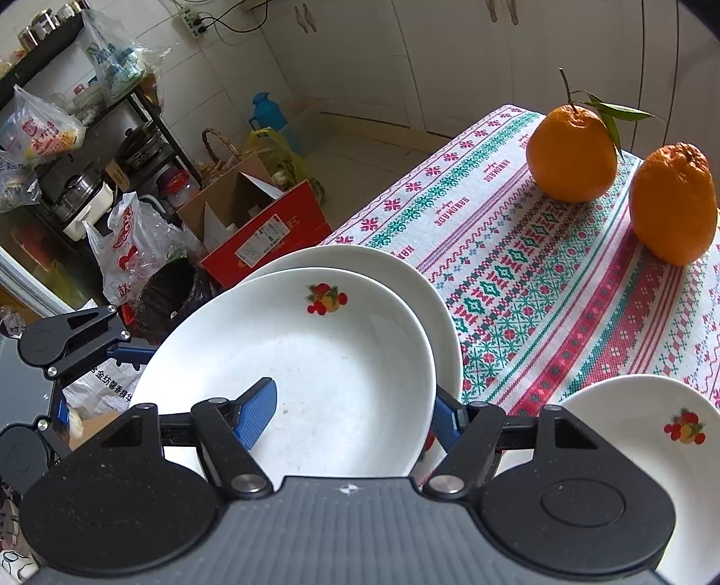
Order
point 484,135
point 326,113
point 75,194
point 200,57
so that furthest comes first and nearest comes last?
point 326,113, point 200,57, point 75,194, point 484,135

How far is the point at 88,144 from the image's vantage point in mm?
986

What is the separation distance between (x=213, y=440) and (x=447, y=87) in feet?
3.791

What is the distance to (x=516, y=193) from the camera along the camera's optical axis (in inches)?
9.71

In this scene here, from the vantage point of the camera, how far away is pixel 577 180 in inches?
7.66

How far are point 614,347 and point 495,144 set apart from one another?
22.6cm

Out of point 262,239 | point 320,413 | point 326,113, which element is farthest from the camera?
point 326,113

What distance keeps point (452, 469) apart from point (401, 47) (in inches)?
47.48

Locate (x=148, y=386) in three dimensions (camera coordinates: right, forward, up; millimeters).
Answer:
(-114, 163, -44)

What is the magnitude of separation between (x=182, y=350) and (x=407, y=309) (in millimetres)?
133

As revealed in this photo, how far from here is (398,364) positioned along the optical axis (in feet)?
0.477

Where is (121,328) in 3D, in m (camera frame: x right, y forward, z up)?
(-0.163, 0.200, -0.014)

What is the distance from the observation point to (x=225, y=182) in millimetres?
882

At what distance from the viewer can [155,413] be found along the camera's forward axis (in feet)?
0.264

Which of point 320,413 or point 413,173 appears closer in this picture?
point 320,413

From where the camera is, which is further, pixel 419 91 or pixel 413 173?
pixel 419 91

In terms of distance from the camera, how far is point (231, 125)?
1.388 meters

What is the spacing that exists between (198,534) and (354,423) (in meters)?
0.113

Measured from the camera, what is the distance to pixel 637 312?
16.3 centimetres

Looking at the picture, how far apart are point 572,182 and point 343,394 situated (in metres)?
0.223

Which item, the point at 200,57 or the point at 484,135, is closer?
the point at 484,135

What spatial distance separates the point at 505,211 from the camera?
0.787 feet

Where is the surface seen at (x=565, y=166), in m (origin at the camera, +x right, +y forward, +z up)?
(0.160, 0.194, 0.106)
